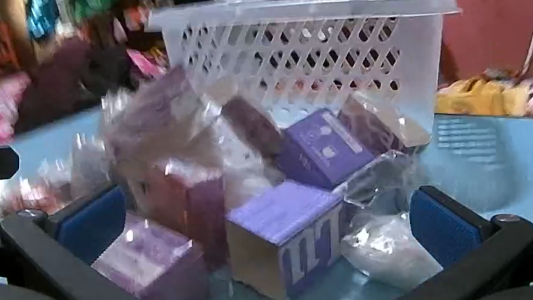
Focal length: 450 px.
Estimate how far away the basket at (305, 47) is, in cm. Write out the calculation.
True size ≈ 25.3 cm
Edge pixels: (155, 14), (439, 61)
Size in the image = sqrt((439 - 155)^2 + (61 - 14)^2) = 288 px
Depth = focal length * true size / size in the image = 450 * 25.3 / 288 = 39.5 cm
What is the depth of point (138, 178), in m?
0.240
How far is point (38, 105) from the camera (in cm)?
129.4
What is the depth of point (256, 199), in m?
0.220
